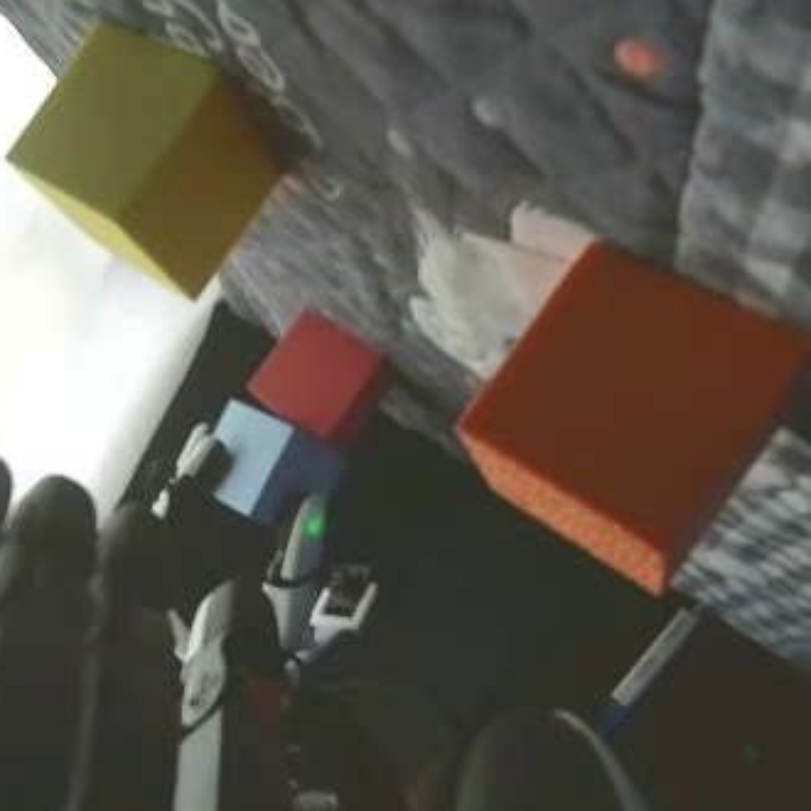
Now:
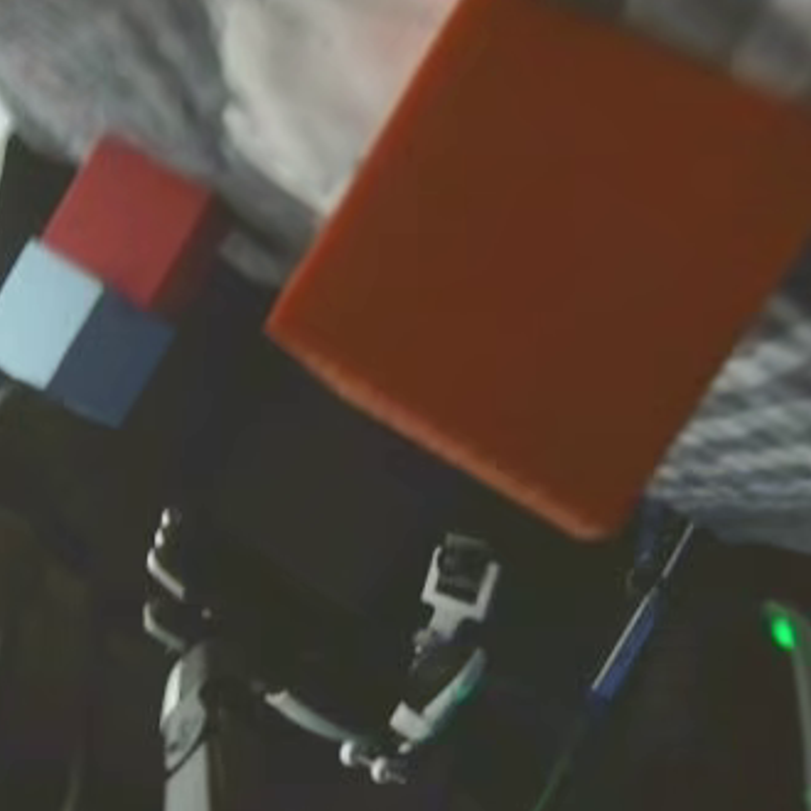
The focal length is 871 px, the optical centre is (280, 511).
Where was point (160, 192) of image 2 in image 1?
[339, 358]
